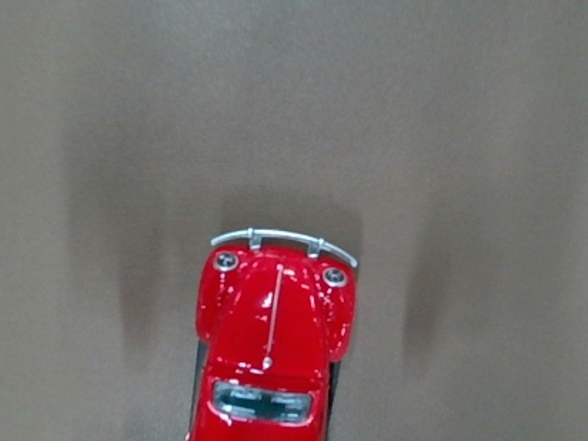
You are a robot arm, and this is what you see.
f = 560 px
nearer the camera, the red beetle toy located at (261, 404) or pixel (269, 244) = The red beetle toy located at (261, 404)
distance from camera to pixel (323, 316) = 143 mm
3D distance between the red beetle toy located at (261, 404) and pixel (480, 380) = 74 mm
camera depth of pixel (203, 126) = 159 mm
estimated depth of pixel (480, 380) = 169 mm
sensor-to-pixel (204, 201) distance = 162 mm
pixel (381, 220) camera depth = 162 mm
